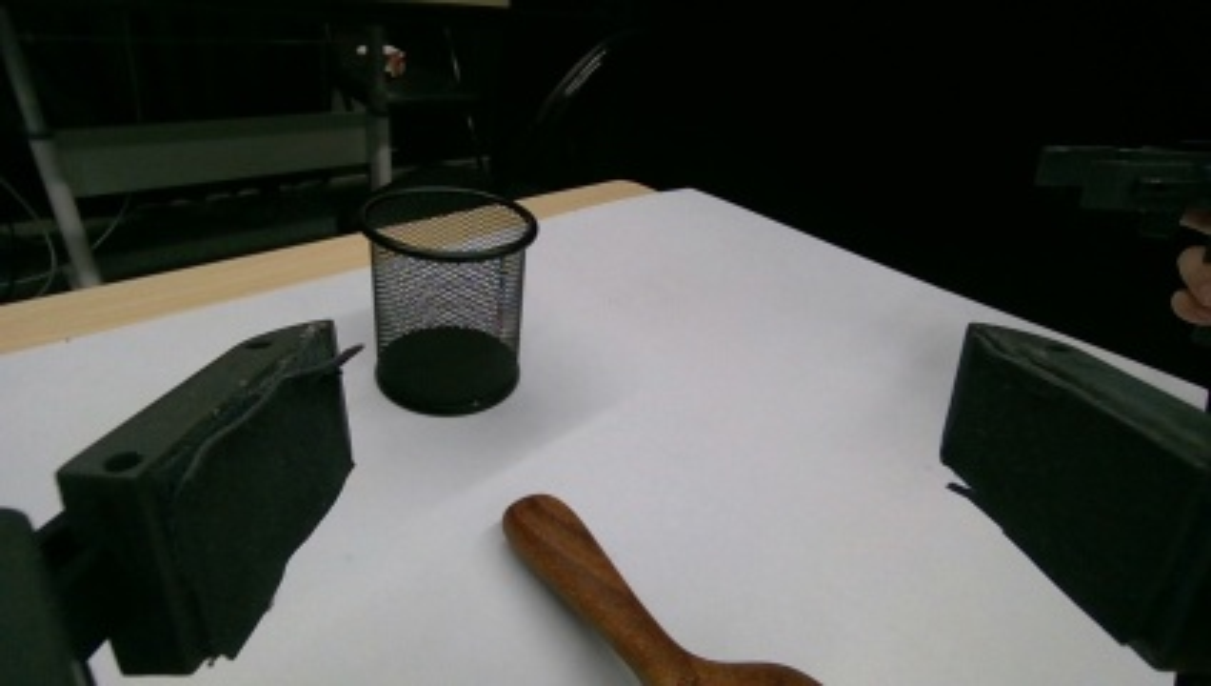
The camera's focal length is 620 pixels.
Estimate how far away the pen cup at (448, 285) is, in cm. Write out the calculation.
Real span ~ 12.6 cm
Edge pixels: (448, 187), (448, 413)
Span in the image = 413 - 187 = 226 px
Distance from the camera = focal length * real span / span in the image = 620 * 12.6 / 226 = 34.6 cm
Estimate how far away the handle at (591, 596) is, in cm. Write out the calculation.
Real span ~ 2.0 cm
Edge pixels: (577, 611), (615, 572)
Span in the image = sqrt((615 - 577)**2 + (611 - 572)**2) = 54 px
Distance from the camera = focal length * real span / span in the image = 620 * 2.0 / 54 = 23.0 cm
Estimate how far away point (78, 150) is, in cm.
128.9
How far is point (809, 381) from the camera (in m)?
0.419
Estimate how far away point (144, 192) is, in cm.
175.5
